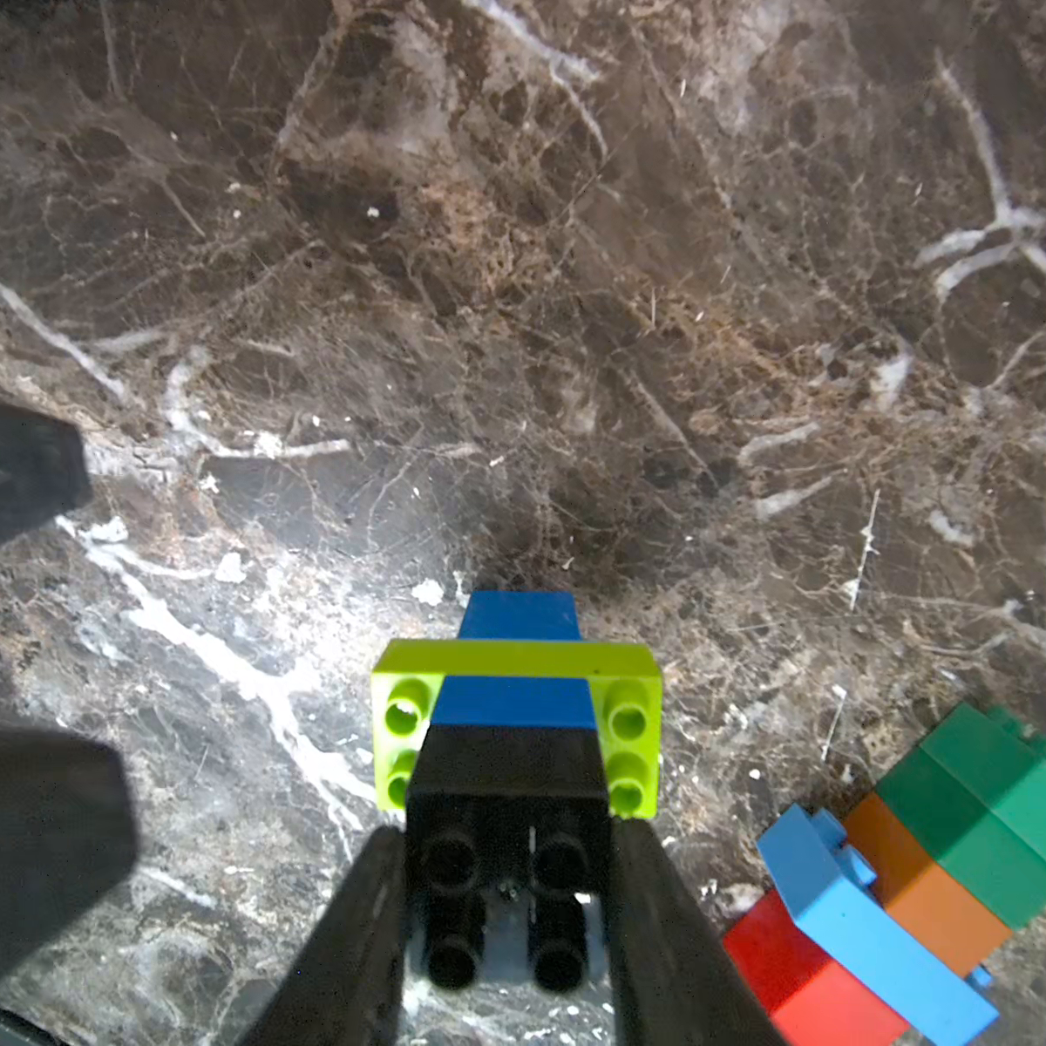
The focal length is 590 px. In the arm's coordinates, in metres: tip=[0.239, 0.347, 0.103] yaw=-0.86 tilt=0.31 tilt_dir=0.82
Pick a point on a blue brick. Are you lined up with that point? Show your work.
Blue brick: pixel (836, 909)
Where the gripper would land: (515, 854)
Gap right in the picture ≈ 0.088 m
Gap up in the picture ≈ -0.061 m
Picture right, in the arm's axes = (cos(yaw), sin(yaw)) = (cos(-0.86), sin(-0.86)) = (0.652, -0.758)
Picture up, in the arm's axes = (-sin(yaw), cos(yaw)) = (0.758, 0.652)
Move = gap right × picture right + gap up × picture up = 0.088 × (0.652, -0.758) + (-0.061) × (0.758, 0.652) = (0.011, -0.106) m
Target = tip + move = (0.239, 0.347) + (0.011, -0.106) = (0.250, 0.241) m
Distance to move = √(0.011² + (-0.106)²) = 0.107 m
Lined up (within 0.02 m)? 0.107 ≥ 0.02, so no
